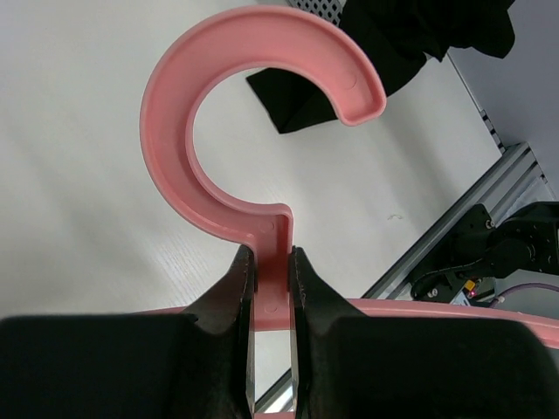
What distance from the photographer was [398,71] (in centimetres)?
35.8

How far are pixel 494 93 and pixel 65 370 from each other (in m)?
0.753

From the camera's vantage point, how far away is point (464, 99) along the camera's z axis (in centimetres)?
57.8

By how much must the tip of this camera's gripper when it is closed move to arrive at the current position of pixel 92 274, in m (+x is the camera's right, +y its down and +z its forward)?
(-0.164, 0.035, 0.147)

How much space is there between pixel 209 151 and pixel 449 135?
39.6 cm

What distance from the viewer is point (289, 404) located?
352 mm

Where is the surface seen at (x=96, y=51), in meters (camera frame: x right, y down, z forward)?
(-0.180, -0.157, 0.329)

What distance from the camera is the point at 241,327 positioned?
8.2cm

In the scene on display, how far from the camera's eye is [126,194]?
1.047 ft

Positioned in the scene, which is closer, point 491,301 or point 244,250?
point 244,250

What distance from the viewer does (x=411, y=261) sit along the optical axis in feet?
1.504

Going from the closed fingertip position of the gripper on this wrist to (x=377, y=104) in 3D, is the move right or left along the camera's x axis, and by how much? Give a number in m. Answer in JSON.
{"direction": "right", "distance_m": 0.033}

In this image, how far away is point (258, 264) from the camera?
0.441 ft

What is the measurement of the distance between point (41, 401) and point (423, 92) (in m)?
0.597

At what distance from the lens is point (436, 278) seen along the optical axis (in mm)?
460

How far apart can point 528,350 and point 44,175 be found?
350 mm

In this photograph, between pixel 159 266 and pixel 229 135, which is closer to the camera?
pixel 159 266

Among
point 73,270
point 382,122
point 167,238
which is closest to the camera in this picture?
point 73,270

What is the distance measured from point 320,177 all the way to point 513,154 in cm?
43.2

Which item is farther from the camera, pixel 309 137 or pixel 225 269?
pixel 309 137

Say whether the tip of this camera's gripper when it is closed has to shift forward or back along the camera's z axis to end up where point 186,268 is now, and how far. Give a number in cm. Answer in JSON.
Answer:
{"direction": "forward", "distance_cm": 18.3}

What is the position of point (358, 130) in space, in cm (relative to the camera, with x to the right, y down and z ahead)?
(10.5, -11.1, 45.9)

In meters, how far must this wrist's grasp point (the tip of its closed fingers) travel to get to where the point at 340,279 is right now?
0.275

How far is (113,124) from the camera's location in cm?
32.4

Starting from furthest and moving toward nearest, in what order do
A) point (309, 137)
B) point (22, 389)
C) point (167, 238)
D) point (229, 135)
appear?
point (309, 137) → point (229, 135) → point (167, 238) → point (22, 389)

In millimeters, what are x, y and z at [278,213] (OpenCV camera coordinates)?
(-1, 0, 126)

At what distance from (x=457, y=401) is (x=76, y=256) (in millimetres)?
328
